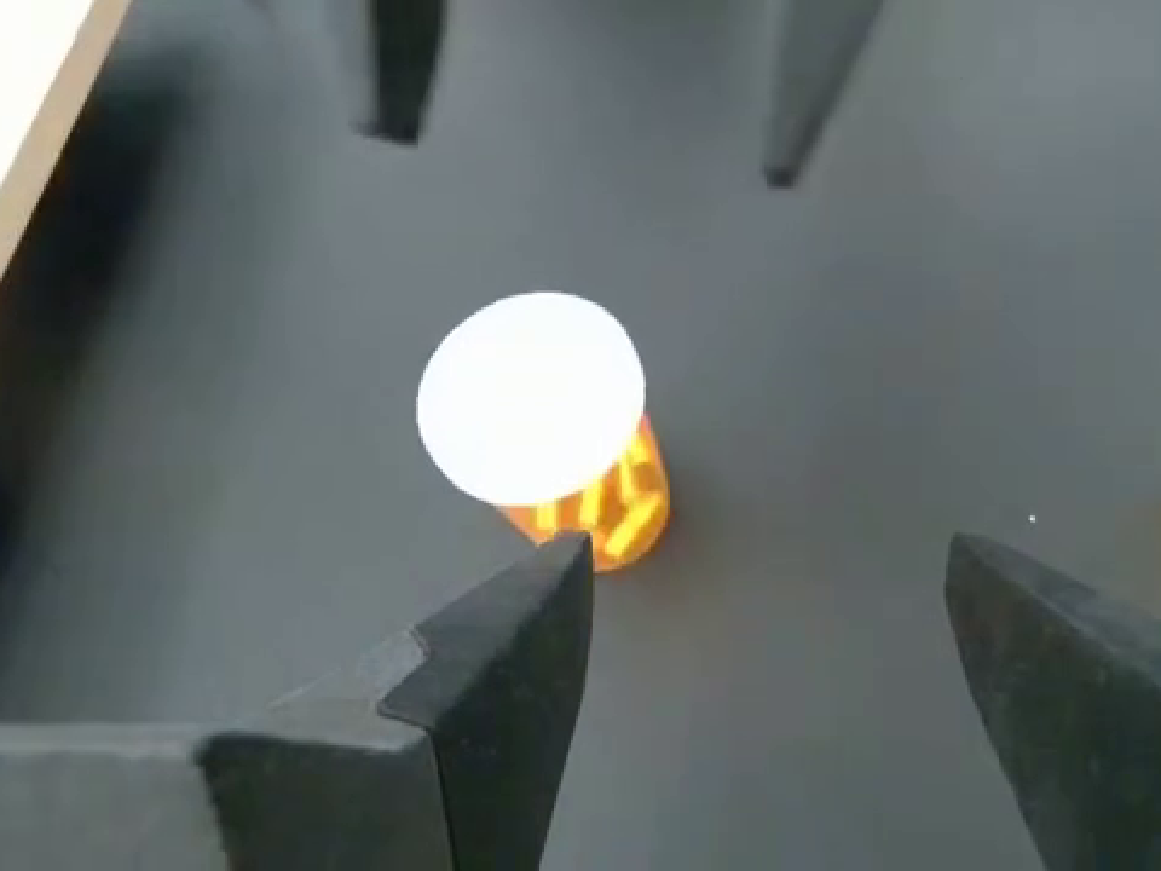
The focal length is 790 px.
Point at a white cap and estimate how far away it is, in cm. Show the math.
Pixel: (530, 402)
Endpoints: (428, 451), (633, 348)
Size in the image = sqrt((633 - 428)**2 + (451 - 348)**2) = 229 px
Actual size ~ 4.5 cm
Depth = focal length * actual size / size in the image = 790 * 4.5 / 229 = 15.5 cm
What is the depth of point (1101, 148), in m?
0.244
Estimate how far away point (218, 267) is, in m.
0.268
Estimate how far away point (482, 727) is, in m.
0.066
